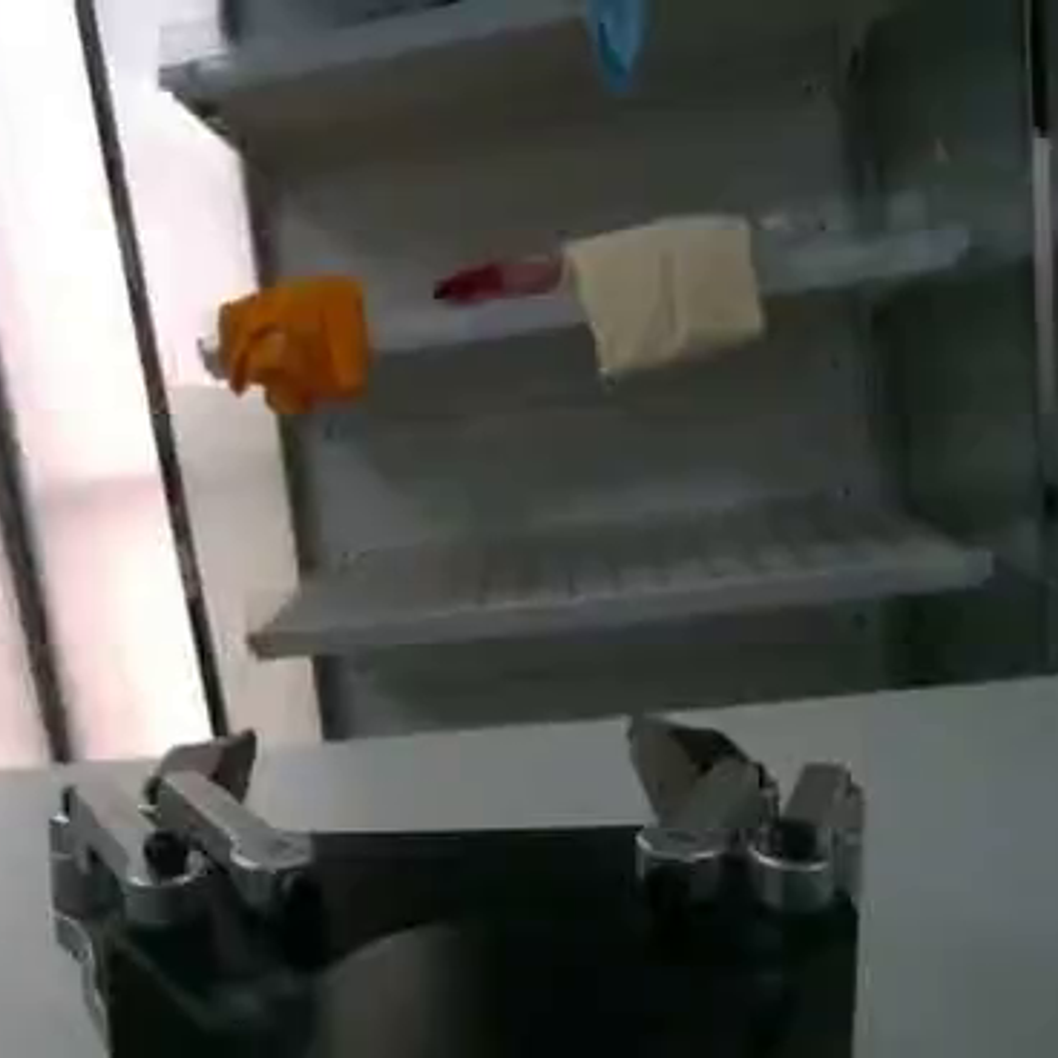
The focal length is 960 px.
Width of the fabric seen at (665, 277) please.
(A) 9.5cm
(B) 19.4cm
(B) 19.4cm
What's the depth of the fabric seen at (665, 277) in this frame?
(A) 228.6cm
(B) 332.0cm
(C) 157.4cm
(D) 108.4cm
(D) 108.4cm
